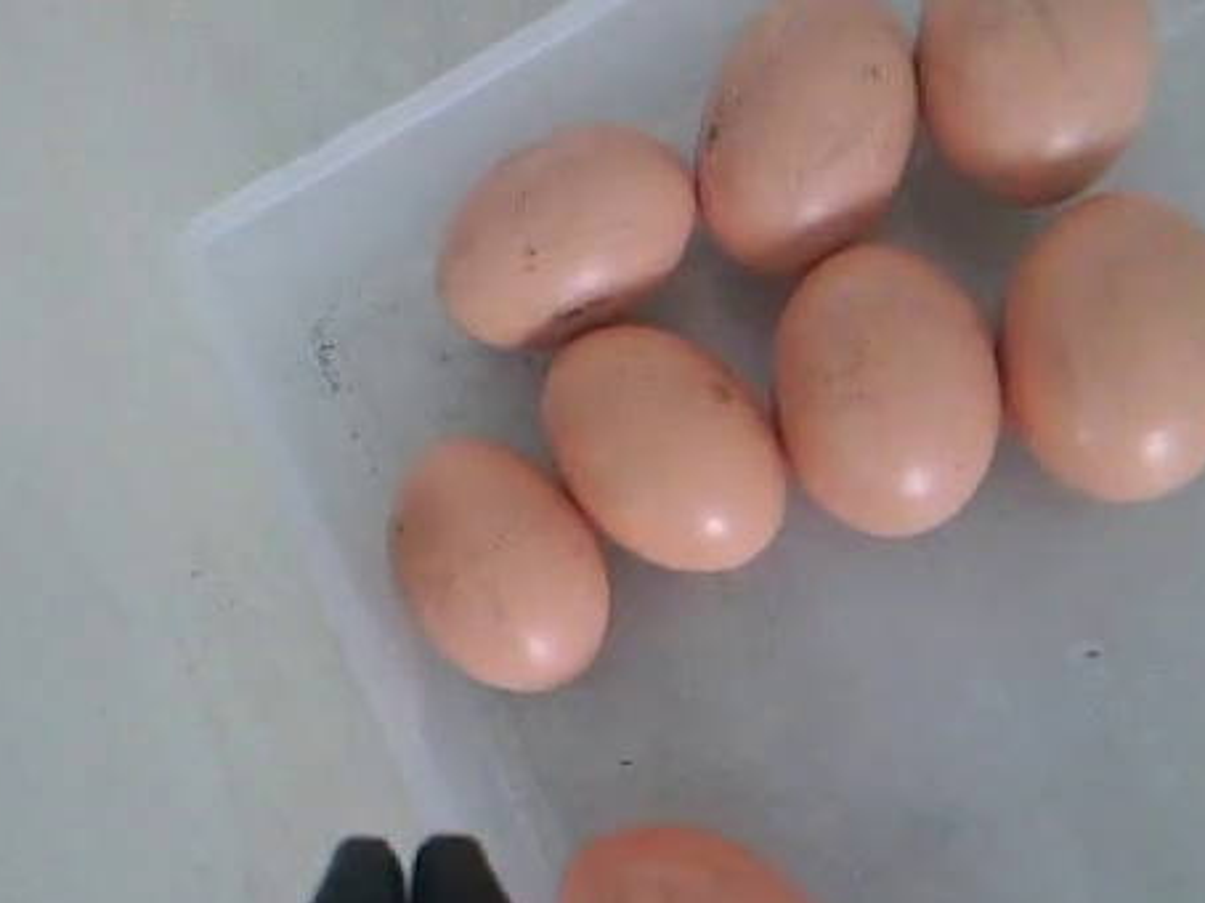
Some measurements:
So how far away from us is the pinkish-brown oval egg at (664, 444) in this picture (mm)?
Approximately 260 mm.
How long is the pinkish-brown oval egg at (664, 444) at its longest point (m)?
Probably 0.056 m.
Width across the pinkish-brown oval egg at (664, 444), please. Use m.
Best guess: 0.039 m.
